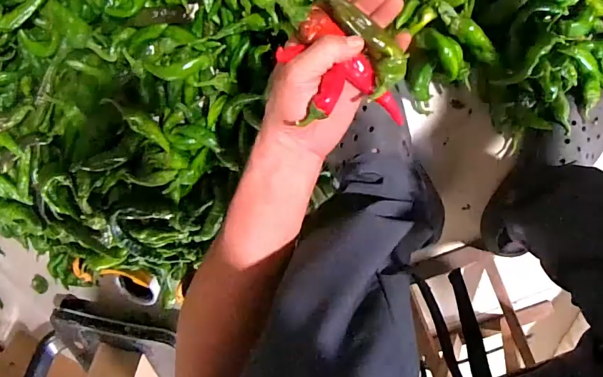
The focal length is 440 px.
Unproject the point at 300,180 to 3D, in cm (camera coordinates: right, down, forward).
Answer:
(0.0, -0.6, 37.4)

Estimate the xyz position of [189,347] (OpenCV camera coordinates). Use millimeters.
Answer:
(-95, 122, 323)

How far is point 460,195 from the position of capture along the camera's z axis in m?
0.577

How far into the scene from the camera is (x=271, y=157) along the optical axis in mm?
360

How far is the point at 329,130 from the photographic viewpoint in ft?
1.233

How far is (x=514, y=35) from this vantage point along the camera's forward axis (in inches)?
15.30

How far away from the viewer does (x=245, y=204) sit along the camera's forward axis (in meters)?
0.361

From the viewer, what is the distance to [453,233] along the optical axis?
61.3cm

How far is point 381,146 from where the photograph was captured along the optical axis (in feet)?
1.590

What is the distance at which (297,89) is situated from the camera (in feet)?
1.109

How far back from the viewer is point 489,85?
442 millimetres

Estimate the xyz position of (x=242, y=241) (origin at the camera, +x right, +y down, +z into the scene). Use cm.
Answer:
(-5.0, 4.3, 35.8)
